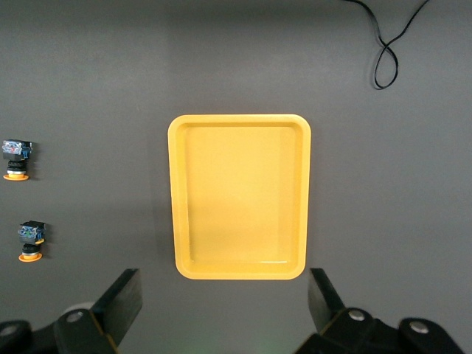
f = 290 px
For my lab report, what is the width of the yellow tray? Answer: 0.263 meters
